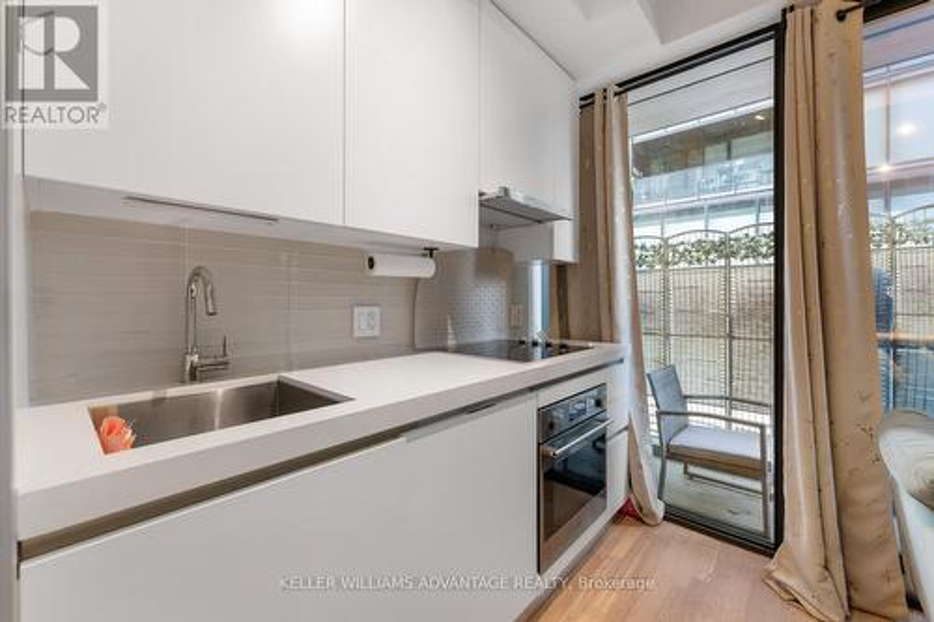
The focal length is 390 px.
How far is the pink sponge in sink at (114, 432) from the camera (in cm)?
72.4
